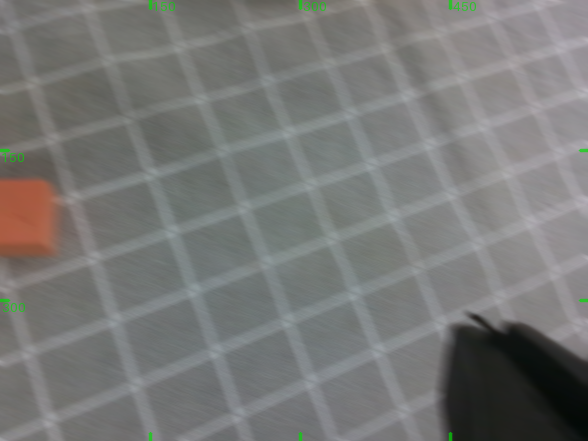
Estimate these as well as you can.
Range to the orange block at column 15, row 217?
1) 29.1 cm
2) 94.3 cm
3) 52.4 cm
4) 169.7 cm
1) 29.1 cm
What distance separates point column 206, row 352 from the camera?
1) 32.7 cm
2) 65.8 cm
1) 32.7 cm
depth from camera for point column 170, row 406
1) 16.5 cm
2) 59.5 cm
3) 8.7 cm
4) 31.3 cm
4) 31.3 cm
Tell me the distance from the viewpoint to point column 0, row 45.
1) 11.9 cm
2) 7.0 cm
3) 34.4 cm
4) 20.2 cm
3) 34.4 cm
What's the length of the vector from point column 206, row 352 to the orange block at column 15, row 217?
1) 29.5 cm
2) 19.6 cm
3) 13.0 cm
3) 13.0 cm
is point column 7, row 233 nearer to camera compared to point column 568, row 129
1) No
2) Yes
2) Yes
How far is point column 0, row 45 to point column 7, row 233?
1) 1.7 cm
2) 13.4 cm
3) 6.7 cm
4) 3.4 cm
2) 13.4 cm
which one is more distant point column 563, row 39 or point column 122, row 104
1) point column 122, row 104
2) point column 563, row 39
2) point column 563, row 39
